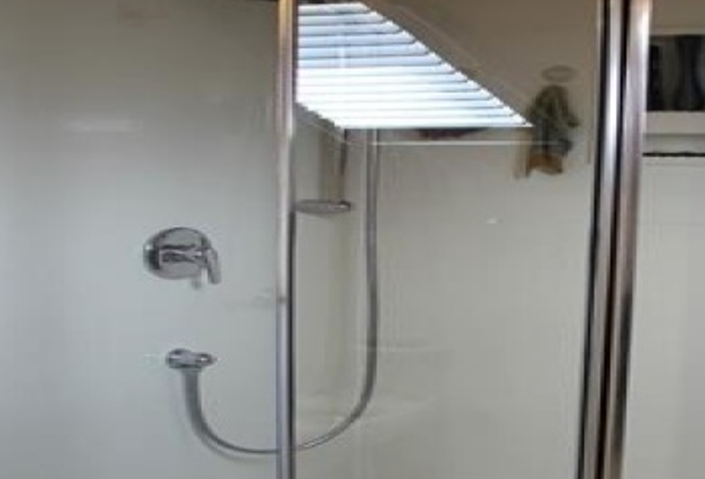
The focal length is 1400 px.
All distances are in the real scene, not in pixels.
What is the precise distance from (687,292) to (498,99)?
69cm

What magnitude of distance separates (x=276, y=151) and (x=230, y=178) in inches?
10.0

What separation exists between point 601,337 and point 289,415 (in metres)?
0.73

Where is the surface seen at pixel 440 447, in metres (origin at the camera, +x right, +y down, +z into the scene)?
(0.23, 0.54, 3.59)

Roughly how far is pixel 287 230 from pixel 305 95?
11.5 inches

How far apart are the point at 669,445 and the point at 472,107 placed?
99 centimetres

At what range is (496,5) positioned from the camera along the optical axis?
3.17 metres

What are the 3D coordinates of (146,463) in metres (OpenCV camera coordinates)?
(-0.52, 0.57, 3.57)

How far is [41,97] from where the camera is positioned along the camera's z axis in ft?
11.4

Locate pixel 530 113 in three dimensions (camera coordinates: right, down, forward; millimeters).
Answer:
(422, -297, 3326)

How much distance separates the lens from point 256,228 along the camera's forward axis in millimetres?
3185

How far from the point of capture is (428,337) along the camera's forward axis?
3.48 meters

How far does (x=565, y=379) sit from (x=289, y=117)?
0.90 meters

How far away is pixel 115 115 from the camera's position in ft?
11.5

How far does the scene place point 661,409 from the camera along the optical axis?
135 inches

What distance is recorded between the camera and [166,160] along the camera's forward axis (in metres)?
3.46

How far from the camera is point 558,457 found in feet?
10.9

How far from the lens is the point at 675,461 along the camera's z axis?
3516 mm
